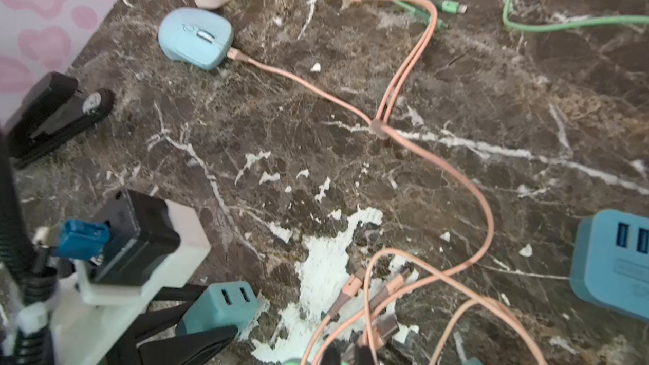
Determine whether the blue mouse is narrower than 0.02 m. no
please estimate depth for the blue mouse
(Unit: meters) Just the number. 0.374
